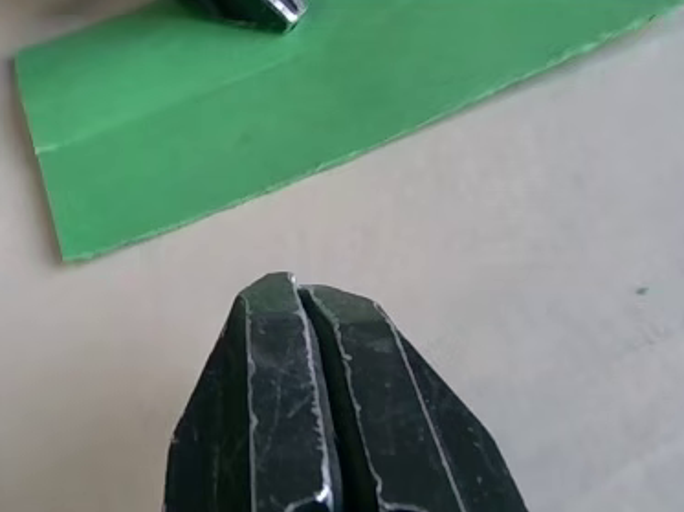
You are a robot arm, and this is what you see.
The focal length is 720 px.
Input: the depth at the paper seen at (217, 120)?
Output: Estimated at 16.0 centimetres.
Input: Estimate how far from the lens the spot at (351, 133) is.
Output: Estimated at 15.1 centimetres.
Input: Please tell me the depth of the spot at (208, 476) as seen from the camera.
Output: Maybe 6.2 centimetres.
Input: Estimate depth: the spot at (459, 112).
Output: It's roughly 15.0 centimetres from the lens.
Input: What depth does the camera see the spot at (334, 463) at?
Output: I'd say 6.3 centimetres.
